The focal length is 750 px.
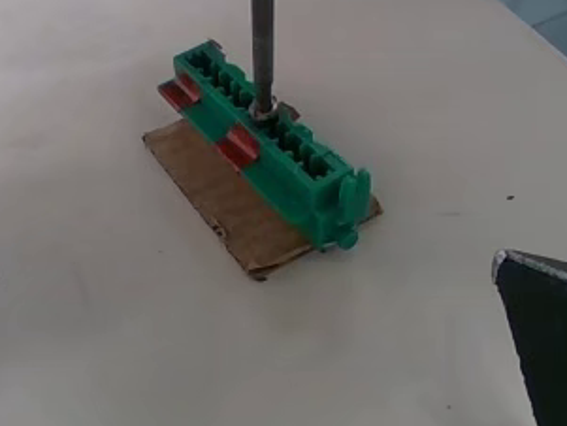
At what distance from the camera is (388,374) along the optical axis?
11.0cm

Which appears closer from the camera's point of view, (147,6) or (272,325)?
(272,325)

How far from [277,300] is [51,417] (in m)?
0.039

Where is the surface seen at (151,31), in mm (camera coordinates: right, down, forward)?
(-30, -41, 164)

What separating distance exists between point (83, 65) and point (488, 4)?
0.090m

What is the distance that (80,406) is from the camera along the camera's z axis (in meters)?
0.105

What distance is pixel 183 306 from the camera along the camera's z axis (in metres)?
0.116

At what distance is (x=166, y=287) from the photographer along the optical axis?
119mm

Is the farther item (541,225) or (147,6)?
(147,6)

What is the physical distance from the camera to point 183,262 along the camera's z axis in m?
0.122

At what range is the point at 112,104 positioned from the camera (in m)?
0.148

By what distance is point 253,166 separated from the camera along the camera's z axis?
0.423 ft

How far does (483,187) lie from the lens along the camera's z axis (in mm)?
133

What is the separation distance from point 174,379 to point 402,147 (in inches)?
2.38

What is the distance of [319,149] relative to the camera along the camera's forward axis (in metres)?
0.124

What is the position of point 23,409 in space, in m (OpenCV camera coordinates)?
(-0.038, 0.029, 0.104)

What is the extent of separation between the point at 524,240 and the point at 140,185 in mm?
66

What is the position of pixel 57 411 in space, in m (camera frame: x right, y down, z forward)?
(-0.033, 0.029, 0.104)

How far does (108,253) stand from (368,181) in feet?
0.147

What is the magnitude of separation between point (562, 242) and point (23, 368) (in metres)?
0.088
